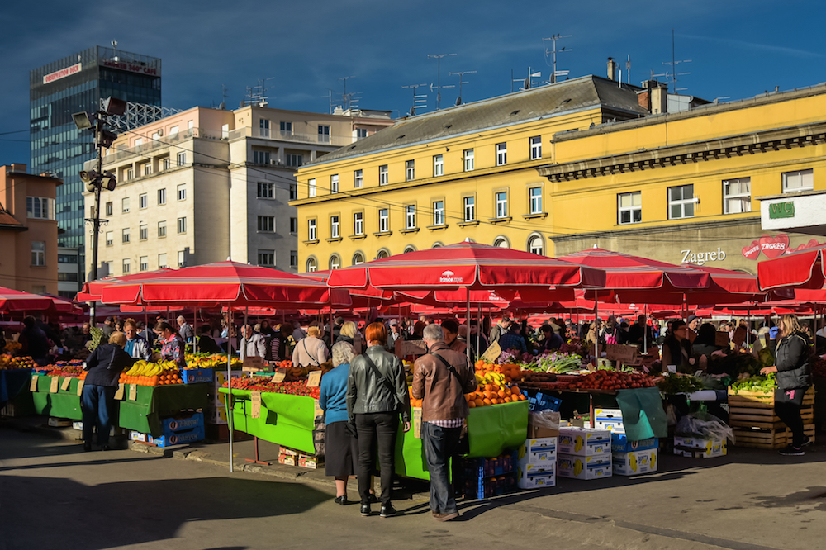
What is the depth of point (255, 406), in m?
11.062
